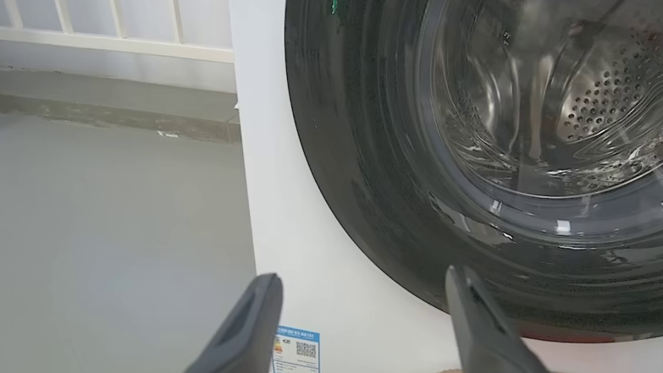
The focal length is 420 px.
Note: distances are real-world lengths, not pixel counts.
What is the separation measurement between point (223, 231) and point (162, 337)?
248 mm

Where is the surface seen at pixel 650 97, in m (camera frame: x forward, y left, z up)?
(0.305, -0.253, 0.072)

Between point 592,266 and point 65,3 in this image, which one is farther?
point 65,3

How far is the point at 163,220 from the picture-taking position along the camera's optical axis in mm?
846

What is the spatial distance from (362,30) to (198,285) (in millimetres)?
549

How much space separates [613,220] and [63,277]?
785mm

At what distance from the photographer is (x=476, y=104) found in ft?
1.12

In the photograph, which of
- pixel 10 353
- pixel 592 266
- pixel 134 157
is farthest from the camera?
pixel 134 157

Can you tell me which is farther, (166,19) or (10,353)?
(166,19)

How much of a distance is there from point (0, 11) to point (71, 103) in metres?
0.31

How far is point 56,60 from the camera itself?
128.2 centimetres

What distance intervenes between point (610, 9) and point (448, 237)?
21.2cm

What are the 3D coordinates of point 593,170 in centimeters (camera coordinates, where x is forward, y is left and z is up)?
(34.4, -23.0, 1.5)

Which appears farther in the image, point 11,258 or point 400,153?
point 11,258

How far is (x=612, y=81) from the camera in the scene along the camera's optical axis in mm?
309

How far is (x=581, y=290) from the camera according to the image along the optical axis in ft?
1.07

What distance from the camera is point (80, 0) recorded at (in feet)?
3.64

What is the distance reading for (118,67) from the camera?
49.29 inches

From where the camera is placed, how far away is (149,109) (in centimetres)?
113.4

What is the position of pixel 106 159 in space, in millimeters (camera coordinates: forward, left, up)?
(1047, 534, 63)

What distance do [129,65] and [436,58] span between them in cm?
115.1

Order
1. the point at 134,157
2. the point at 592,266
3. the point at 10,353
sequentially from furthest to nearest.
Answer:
the point at 134,157, the point at 10,353, the point at 592,266

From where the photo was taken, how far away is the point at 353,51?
293 millimetres
